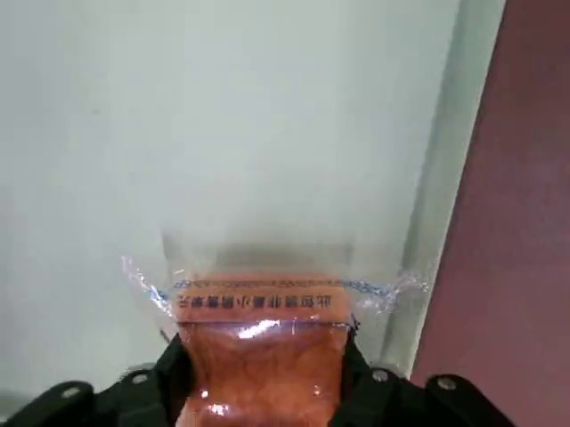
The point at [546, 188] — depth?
It's 163 mm away.
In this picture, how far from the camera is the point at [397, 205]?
I'd estimate 163 mm.
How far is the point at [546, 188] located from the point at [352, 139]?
Best guess: 96 mm.
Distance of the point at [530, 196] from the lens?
Its depth is about 164 mm.
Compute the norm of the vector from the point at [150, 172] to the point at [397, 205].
Somewhere around 119 mm.
